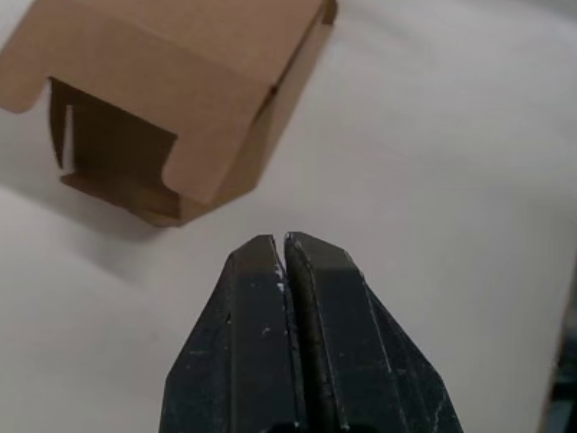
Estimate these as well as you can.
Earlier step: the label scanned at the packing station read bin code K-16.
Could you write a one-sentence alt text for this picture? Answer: A dark robot gripper points toward an open brown cardboard box on a pale surface.
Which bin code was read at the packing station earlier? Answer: Bin code K-16
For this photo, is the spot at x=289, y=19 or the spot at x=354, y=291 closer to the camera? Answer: spot at x=354, y=291
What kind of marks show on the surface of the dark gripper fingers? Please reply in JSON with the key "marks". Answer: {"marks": "light scratches and scuffs"}
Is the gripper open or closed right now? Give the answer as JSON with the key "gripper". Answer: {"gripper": "closed"}
